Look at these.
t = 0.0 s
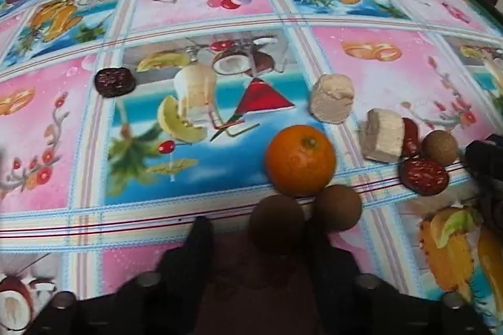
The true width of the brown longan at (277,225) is 22 millimeters.
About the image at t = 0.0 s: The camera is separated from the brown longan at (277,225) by 108 millimeters.
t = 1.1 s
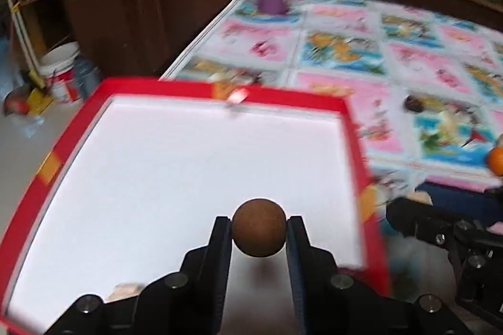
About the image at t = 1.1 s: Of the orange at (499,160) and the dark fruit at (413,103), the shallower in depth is the orange.
